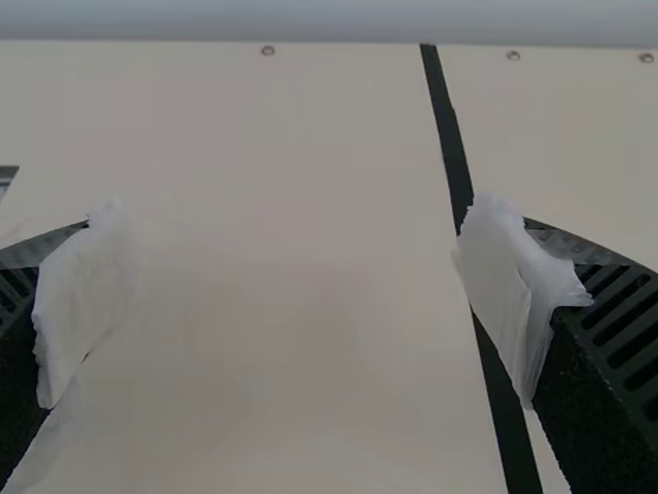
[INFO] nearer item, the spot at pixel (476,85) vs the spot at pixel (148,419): The spot at pixel (148,419).
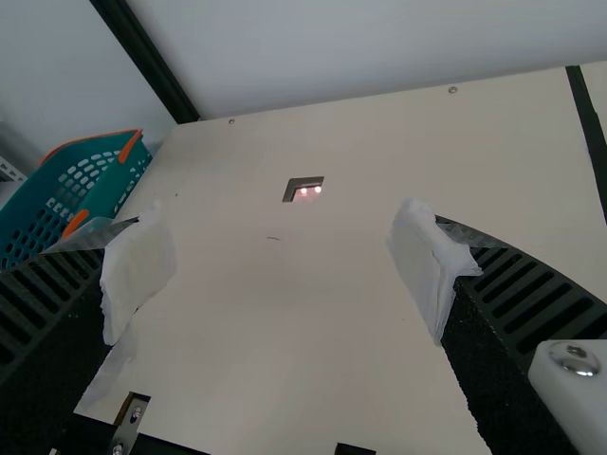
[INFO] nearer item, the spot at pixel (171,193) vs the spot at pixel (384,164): The spot at pixel (384,164).
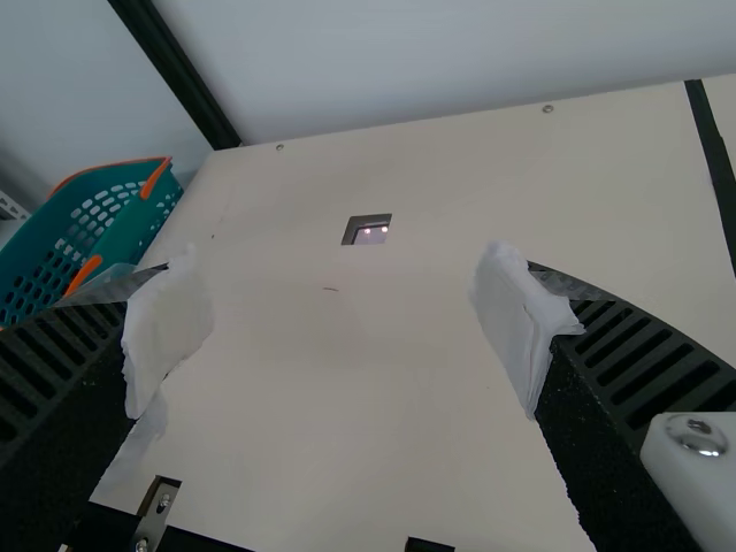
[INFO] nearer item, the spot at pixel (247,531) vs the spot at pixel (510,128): The spot at pixel (247,531).
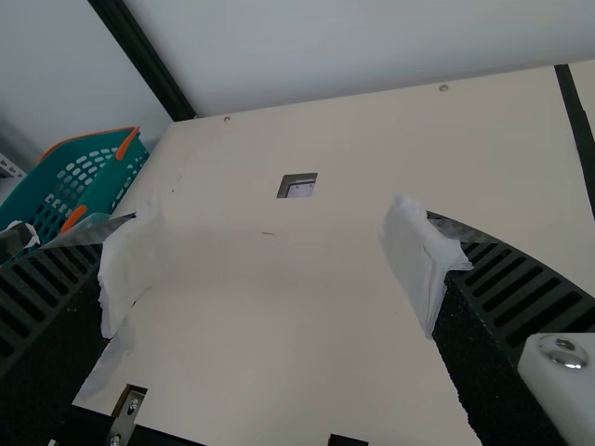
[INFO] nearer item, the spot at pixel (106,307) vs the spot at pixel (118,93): The spot at pixel (106,307).
